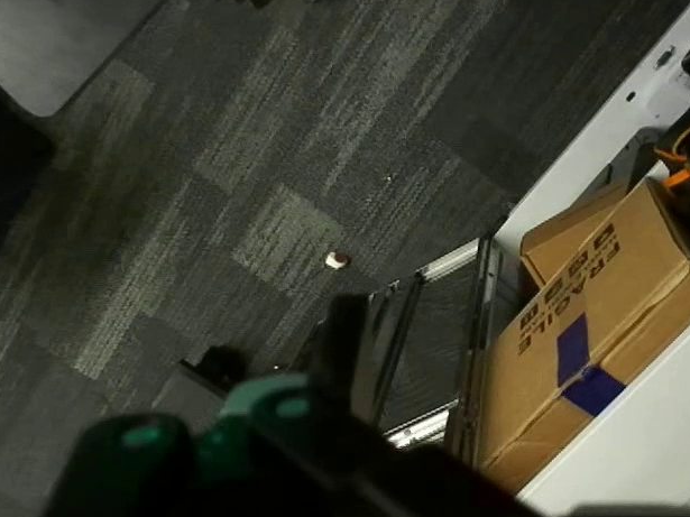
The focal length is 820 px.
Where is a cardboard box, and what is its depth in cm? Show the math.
Location: (616, 306)
Edges: (481, 436), (683, 235)
Size in pixels = √((683 − 481)² + (436 − 235)²) = 285 px
Actual size ≈ 33.0 cm
Distance = focal length × actual size ÷ size in pixels = 820 × 33.0 ÷ 285 = 94.9 cm
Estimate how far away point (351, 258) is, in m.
1.91
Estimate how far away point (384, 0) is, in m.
1.69
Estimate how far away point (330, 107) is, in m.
1.78
